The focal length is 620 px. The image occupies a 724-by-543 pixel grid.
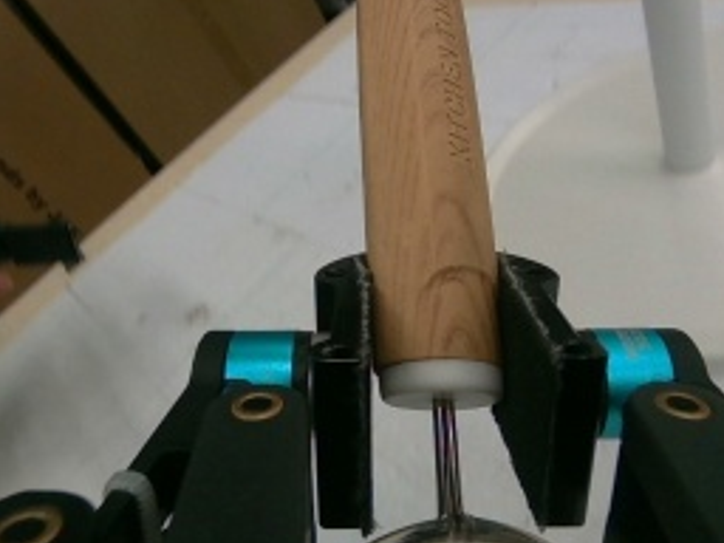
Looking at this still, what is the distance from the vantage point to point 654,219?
0.252m

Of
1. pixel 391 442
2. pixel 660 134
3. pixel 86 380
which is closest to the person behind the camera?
pixel 391 442

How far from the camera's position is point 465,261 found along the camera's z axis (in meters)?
0.096

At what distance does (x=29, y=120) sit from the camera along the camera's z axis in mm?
1686

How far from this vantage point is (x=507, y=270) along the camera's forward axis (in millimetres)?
98

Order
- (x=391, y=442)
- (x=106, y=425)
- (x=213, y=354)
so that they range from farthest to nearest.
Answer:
1. (x=106, y=425)
2. (x=391, y=442)
3. (x=213, y=354)

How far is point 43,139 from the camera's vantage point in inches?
67.52

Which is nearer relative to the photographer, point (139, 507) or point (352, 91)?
point (139, 507)

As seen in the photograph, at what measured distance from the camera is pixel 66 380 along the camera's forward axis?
0.404 meters

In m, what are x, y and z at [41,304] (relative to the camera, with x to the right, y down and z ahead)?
(-0.277, 0.028, 0.531)

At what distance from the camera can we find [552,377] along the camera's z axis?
7.2 cm

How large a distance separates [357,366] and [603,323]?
178 mm

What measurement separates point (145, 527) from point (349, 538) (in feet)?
0.593

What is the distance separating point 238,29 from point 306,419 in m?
1.997

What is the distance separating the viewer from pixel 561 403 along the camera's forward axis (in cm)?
7.2

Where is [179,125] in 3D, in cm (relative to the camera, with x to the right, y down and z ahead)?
(-55.4, -44.3, 188.2)

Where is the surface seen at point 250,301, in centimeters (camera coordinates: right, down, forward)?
(-6.6, 1.8, 36.8)

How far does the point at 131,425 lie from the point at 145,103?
1662 mm

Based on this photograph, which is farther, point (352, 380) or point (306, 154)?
point (306, 154)

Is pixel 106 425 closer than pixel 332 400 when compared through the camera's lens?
No

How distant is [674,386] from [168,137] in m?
1.957

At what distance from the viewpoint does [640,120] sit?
11.73 inches

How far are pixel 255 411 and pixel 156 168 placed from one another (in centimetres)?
195.1
